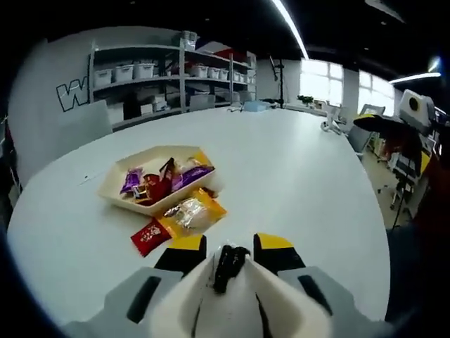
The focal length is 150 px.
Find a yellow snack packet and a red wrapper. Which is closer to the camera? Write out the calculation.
Yellow snack packet: at (194, 214), depth ≈ 15.6 cm
Red wrapper: at (153, 235), depth ≈ 13.4 cm
Comparison: 13.4 < 15.6
Closer to the camera: red wrapper
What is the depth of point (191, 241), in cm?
9.2
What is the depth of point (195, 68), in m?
2.238
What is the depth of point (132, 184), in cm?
19.8
